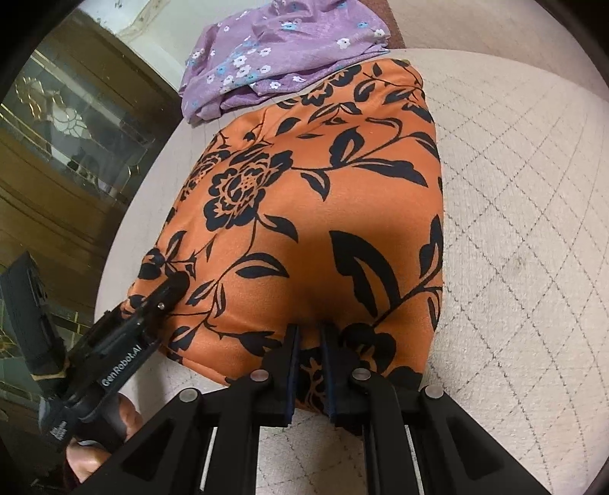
### How much more distant from the viewpoint is point column 160, row 293 than point column 300, row 247 in millimeters?
by 25 millimetres

### Could you estimate how far point column 365, row 149 is from the camera in millimeters?
Approximately 121 millimetres.

### Compare the depth of point column 158, row 320 and point column 435, row 225. Which is farther?
Point column 158, row 320 is the more distant one.

### How far from the camera would you say point column 396, row 301 is in millimeters?
104 millimetres.

### Give the depth of point column 346, row 283 relative to the camera. (Unit: millimeters)
Roughly 110 millimetres from the viewpoint.

### How far from point column 435, row 225 is point column 365, row 149 in millimeters?
I get 59 millimetres.

